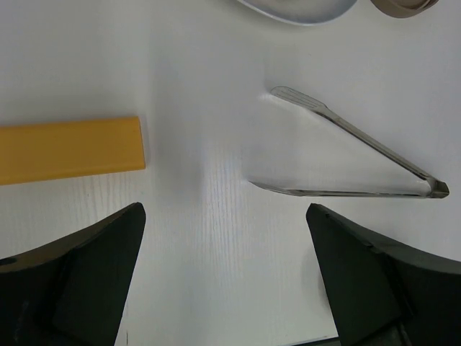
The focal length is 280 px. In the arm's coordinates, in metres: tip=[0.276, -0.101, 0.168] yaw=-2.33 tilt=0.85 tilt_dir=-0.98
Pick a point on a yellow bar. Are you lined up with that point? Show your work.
Yellow bar: at (56, 151)
Spot straight below the gripper: (193, 187)
Offset right in the picture ≈ -0.124 m
Offset up in the picture ≈ 0.036 m
Picture right, in the arm's axes = (cos(yaw), sin(yaw)) = (cos(-2.33), sin(-2.33)) = (-0.688, -0.725)
Picture up, in the arm's axes = (-sin(yaw), cos(yaw)) = (0.725, -0.688)
Move = offset right × picture right + offset up × picture up = -0.124 × (-0.688, -0.725) + 0.036 × (0.725, -0.688) = (0.111, 0.065) m
Goal = tip + move = (0.276, -0.101) + (0.111, 0.065) = (0.387, -0.036) m
Distance to move = √(0.111² + 0.065²) = 0.129 m
Lined up (within 0.02 m)? 0.129 ≥ 0.02, so no
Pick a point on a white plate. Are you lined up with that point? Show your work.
White plate: at (298, 12)
Spot straight below the gripper: (193, 187)
Offset right in the picture ≈ 0.108 m
Offset up in the picture ≈ 0.189 m
Picture right, in the arm's axes = (cos(yaw), sin(yaw)) = (cos(-2.33), sin(-2.33)) = (-0.688, -0.725)
Picture up, in the arm's axes = (-sin(yaw), cos(yaw)) = (0.725, -0.688)
Move = offset right × picture right + offset up × picture up = 0.108 × (-0.688, -0.725) + 0.189 × (0.725, -0.688) = (0.063, -0.208) m
Goal = tip + move = (0.276, -0.101) + (0.063, -0.208) = (0.339, -0.309) m
Distance to move = √(0.063² + (-0.208)²) = 0.217 m
Lined up (within 0.02 m)? 0.217 ≥ 0.02, so no
